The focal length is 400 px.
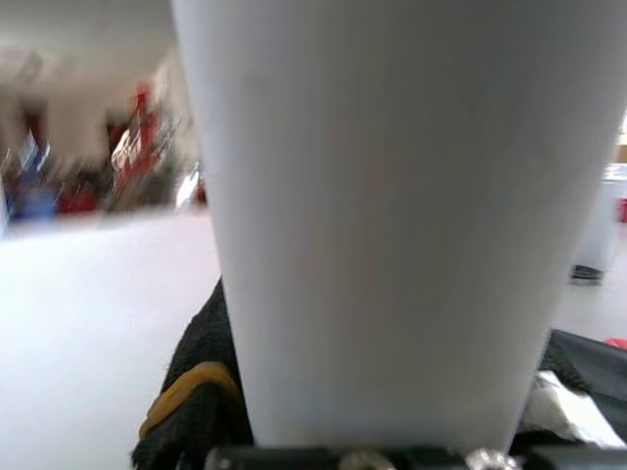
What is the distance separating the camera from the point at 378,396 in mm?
61

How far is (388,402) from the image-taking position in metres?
0.062

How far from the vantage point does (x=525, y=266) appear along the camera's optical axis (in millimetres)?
56

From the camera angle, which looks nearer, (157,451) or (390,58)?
(390,58)

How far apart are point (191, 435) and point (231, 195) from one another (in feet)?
0.142

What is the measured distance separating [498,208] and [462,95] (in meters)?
0.015

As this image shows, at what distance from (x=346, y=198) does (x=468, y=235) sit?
1.7cm

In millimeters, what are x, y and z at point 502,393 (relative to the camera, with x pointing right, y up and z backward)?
(32, -28, -67)

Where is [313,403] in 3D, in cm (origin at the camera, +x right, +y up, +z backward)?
(0.0, -2.9, -6.4)

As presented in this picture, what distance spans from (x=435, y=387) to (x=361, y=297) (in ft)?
0.069

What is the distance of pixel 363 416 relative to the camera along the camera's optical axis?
0.208 feet

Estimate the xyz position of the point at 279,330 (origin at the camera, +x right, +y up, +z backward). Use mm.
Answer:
(-5, -16, -61)

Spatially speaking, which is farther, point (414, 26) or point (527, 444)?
point (527, 444)

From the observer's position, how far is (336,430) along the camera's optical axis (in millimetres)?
66

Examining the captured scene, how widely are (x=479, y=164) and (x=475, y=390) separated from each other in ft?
0.125

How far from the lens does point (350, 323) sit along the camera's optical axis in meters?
0.056

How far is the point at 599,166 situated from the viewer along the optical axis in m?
0.054

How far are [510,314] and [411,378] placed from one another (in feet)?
0.058

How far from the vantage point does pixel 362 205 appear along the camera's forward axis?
0.159 ft

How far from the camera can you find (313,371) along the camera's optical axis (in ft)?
0.201
